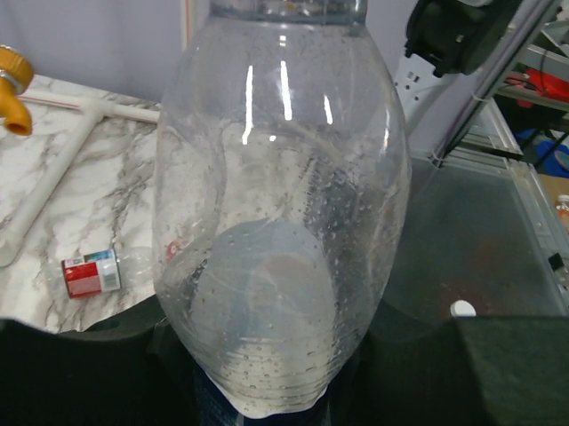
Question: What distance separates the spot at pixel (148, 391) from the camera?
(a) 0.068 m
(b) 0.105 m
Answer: (a)

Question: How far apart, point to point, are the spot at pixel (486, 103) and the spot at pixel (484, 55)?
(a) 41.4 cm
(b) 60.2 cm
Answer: (a)

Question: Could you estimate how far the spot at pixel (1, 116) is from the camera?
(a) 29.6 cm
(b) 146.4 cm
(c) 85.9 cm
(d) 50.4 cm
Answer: (a)

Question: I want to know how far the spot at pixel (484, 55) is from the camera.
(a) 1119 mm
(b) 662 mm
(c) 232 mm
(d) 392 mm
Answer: (d)

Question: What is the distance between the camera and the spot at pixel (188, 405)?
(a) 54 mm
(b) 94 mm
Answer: (b)

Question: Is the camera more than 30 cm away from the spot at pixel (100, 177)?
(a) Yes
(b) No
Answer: (a)

